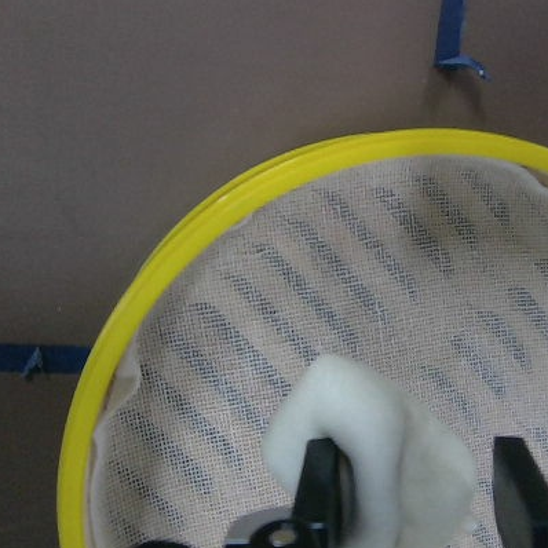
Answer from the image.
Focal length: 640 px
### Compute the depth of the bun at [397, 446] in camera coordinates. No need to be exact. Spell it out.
sixteen centimetres

